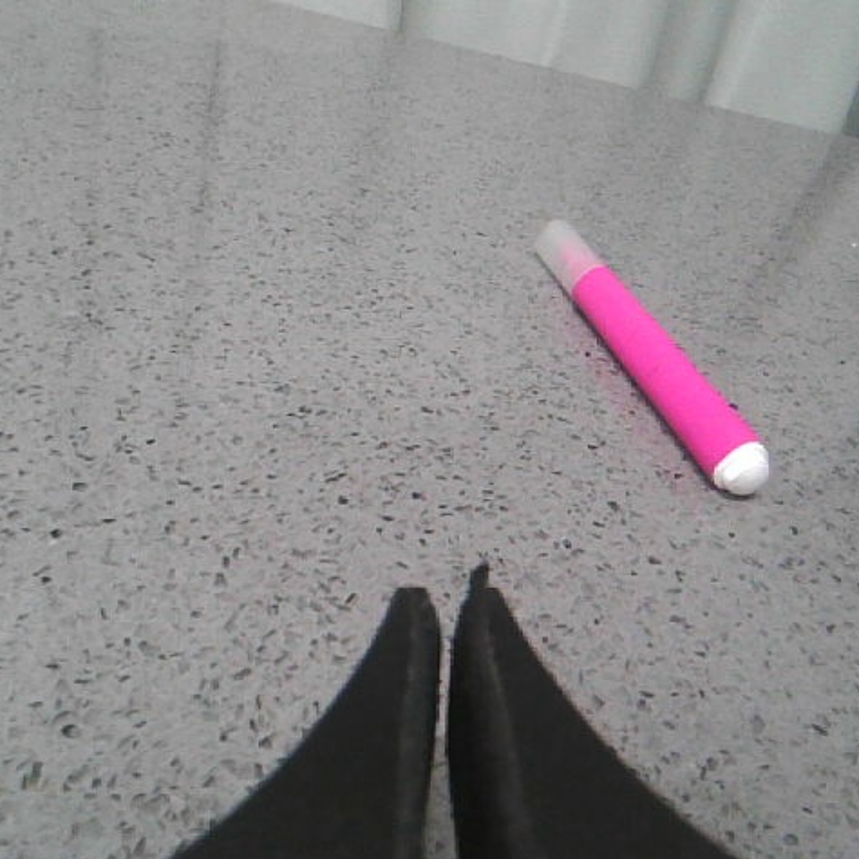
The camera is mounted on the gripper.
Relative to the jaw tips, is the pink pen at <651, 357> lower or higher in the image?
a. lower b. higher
b
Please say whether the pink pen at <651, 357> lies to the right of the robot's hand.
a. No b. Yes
b
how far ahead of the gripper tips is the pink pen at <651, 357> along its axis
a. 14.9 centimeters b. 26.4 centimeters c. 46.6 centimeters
a
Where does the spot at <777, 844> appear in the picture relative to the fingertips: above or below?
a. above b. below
b
